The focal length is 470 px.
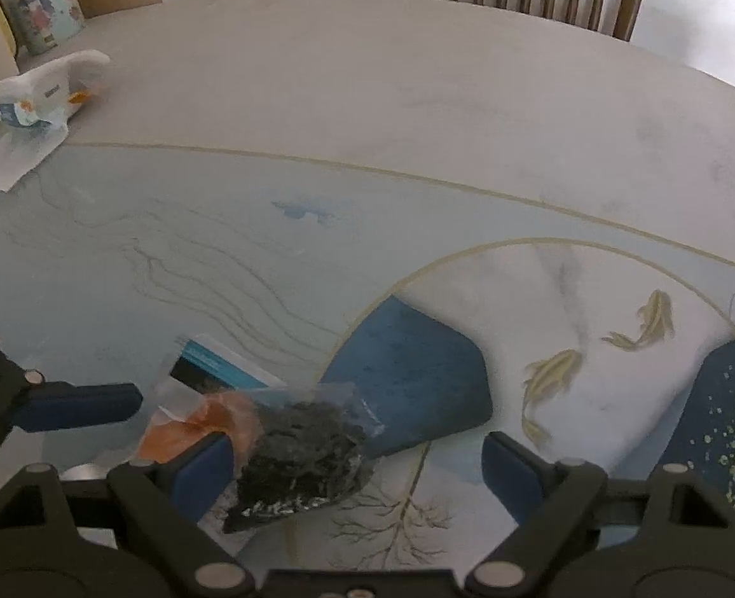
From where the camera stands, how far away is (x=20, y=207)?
11.28 inches

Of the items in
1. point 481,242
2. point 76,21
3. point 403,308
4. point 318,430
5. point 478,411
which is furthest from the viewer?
point 76,21

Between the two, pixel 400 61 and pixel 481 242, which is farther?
pixel 400 61

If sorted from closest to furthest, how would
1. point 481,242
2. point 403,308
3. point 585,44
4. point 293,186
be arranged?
point 403,308
point 481,242
point 293,186
point 585,44

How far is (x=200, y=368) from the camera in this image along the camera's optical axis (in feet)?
0.571

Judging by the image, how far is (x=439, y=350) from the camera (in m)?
0.204

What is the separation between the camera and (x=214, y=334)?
21.4 cm

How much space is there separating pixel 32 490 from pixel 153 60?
463mm

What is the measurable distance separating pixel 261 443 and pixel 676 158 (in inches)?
12.91

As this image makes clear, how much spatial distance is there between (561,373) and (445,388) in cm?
5.3

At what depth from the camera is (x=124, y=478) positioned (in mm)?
81

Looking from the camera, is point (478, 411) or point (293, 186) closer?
point (478, 411)

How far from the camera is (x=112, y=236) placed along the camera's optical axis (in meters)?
0.257

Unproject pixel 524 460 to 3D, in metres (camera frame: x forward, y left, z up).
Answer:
(0.106, -0.038, -0.039)

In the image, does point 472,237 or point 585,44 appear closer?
point 472,237

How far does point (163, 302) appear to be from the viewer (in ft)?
0.740

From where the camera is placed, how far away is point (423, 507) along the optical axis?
0.541ft

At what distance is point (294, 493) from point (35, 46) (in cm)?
71.5

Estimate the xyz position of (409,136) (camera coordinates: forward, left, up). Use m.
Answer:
(0.291, -0.027, 0.104)

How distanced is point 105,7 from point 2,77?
25.7cm

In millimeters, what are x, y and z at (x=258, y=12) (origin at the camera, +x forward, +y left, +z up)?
(447, 119, 320)

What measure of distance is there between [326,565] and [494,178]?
0.726 feet

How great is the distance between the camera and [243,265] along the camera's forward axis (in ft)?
0.775
